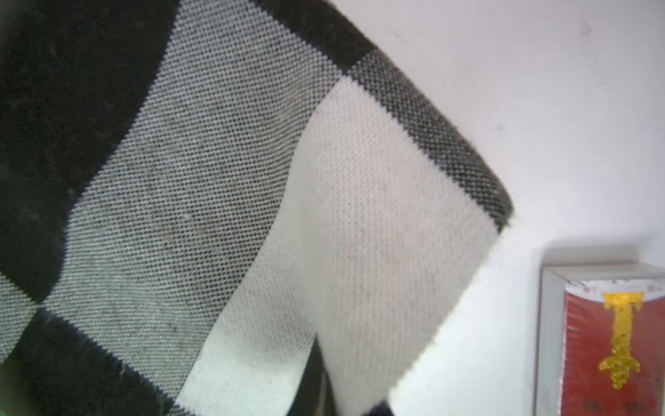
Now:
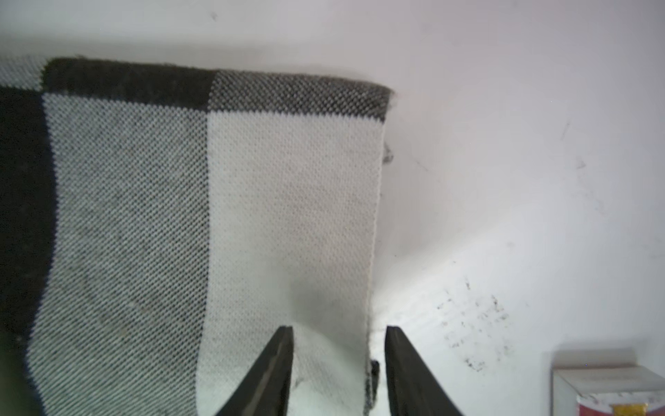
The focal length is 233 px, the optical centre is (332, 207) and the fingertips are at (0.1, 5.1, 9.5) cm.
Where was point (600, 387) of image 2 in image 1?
[593, 275]
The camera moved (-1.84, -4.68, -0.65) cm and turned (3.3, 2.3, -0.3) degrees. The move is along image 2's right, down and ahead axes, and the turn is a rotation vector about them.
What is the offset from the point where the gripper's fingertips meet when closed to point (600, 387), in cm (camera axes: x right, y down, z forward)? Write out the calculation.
Match in image 1: (593, 275)
Lens distortion: small
Corrected for the turn = (593, 275) rotated by (-3.3, -2.3, 0.3) degrees = (577, 288)
Shift in y = 288 - 387 = -99 px
Pixels from centre = 288 - 207 = 81 px
Depth = (focal length × move down - pixels from centre × move ahead) / shift = (233 × (-4.68) - 81 × (-0.65)) / (-99) = (-1090.44 - (-52.65)) / (-99) = -1037.79 / (-99) = 10.5 cm
Right of the camera ≈ 12.1 cm
Down from the camera ≈ 7.6 cm
From the fingertips = (right, down, depth) - fingertips = (12.1, 7.6, 10.5) - (0.1, 5.1, 9.5) = (12.0, 2.5, 1.0) cm
Is that point where the fingertips would close? no
